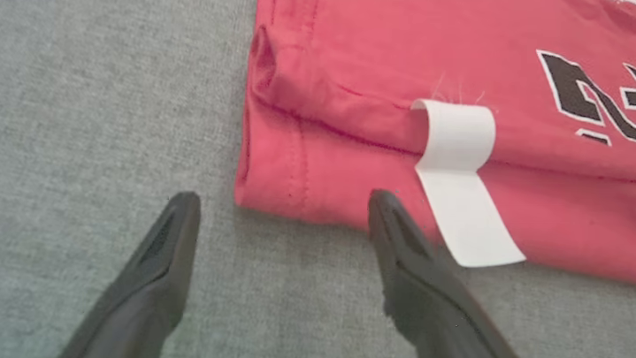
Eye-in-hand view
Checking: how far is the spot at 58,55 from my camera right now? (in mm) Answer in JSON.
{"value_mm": 120}
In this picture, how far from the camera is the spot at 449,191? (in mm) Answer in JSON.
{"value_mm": 144}
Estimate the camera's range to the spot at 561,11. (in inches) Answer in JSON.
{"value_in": 10.9}
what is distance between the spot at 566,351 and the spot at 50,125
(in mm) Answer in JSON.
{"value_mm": 176}
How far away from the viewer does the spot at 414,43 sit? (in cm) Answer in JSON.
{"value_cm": 18.8}
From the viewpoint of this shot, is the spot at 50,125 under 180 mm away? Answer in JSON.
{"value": true}
